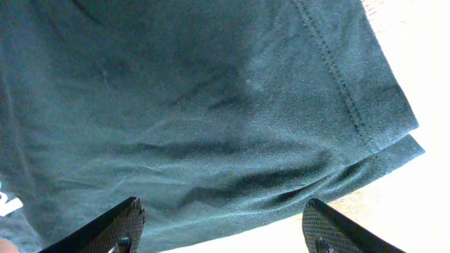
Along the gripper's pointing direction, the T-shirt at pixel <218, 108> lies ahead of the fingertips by 7 centimetres.
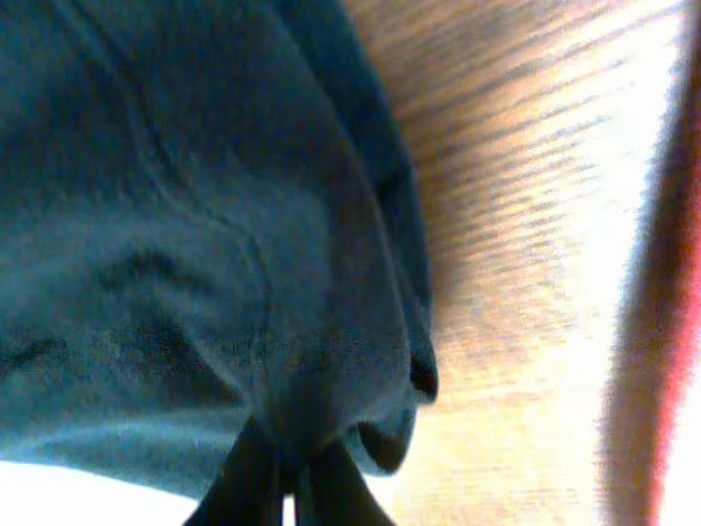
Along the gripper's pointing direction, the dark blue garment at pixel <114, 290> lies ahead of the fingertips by 2 centimetres.
